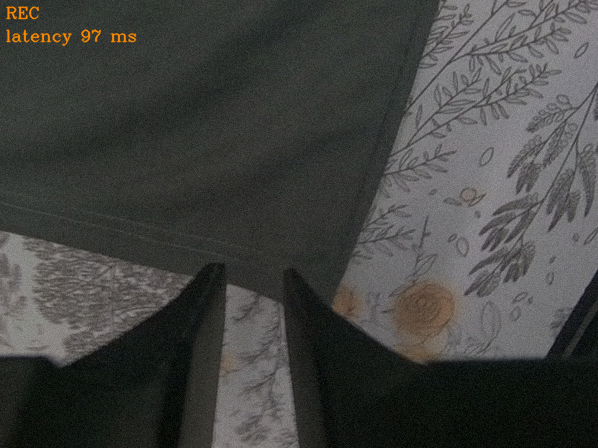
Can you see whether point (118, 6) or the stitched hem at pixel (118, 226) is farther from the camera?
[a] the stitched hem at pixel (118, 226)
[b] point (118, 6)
[a] the stitched hem at pixel (118, 226)
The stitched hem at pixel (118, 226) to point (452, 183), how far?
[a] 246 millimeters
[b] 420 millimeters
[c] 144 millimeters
[c] 144 millimeters
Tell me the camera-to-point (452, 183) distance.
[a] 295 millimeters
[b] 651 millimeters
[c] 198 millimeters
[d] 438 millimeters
[c] 198 millimeters
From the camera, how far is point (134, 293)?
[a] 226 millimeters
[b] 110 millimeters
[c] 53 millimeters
[a] 226 millimeters
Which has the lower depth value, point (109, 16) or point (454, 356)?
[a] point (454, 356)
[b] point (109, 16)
[b] point (109, 16)
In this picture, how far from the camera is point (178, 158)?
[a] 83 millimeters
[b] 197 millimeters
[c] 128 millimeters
[b] 197 millimeters
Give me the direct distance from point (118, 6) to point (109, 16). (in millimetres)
5 millimeters
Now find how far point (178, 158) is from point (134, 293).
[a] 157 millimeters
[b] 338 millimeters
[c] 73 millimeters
[c] 73 millimeters
